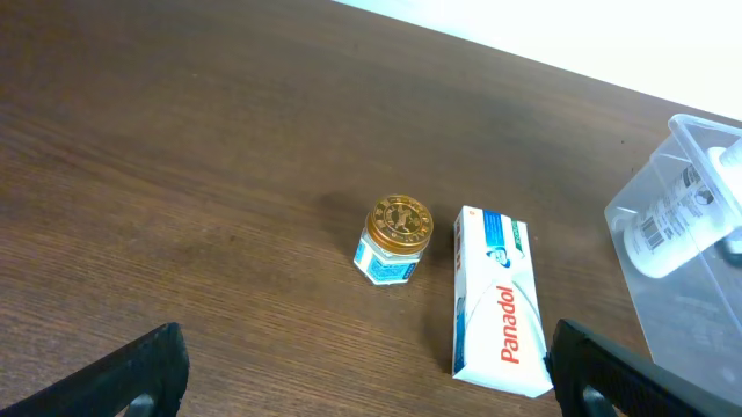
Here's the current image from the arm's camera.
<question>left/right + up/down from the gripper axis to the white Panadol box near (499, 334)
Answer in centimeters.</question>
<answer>7 centimeters to the right / 9 centimeters down</answer>
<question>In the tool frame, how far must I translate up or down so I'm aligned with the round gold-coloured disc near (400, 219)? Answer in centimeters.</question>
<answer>3 centimeters down</answer>
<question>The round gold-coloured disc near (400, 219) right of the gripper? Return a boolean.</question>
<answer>true</answer>
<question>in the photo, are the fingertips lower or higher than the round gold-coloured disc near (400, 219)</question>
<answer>lower</answer>
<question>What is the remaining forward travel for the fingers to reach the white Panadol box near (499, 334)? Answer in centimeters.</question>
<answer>9 centimeters</answer>
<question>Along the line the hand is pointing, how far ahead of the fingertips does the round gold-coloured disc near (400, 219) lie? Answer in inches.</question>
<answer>5 inches</answer>
